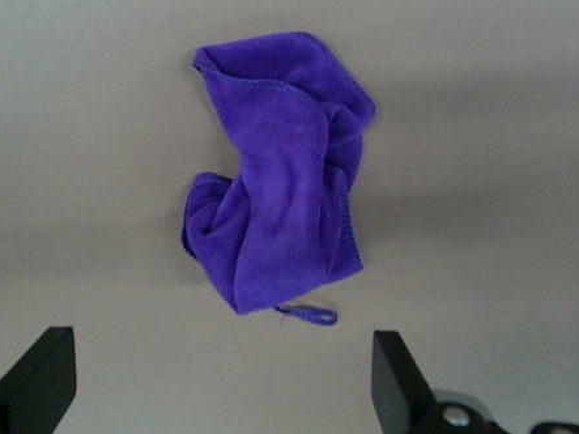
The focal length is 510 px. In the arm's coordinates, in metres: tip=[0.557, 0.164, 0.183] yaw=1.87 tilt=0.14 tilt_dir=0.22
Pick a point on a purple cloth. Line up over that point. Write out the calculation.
Purple cloth: pixel (268, 233)
Spot straight below the gripper: (244, 186)
Error right in the picture ≈ 0.015 m
Error up in the picture ≈ -0.019 m
Picture right, in the arm's axes = (cos(yaw), sin(yaw)) = (cos(1.87), sin(1.87)) = (-0.295, 0.956)
Picture up, in the arm's axes = (-sin(yaw), cos(yaw)) = (-0.956, -0.295)
Move = error right × picture right + error up × picture up = 0.015 × (-0.295, 0.956) + (-0.019) × (-0.956, -0.295) = (0.014, 0.020) m
New position = tip + move = (0.557, 0.164) + (0.014, 0.020) = (0.571, 0.184) m
Distance to move = √(0.014² + 0.020²) = 0.024 m
Lined up to begin with (within 0.02 m)? 0.024 ≥ 0.02, so no
